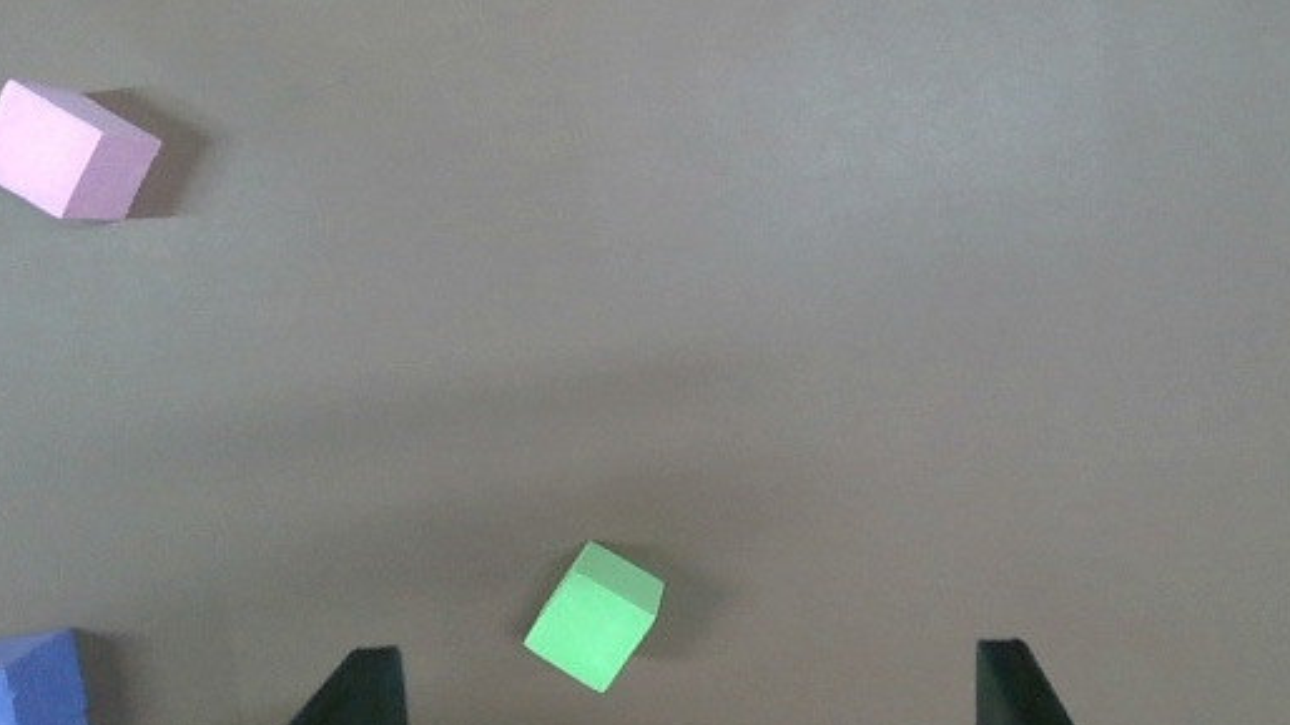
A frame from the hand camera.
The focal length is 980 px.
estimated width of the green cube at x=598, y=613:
6 cm
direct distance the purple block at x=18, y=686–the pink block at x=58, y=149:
34 cm
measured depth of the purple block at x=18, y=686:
61 cm
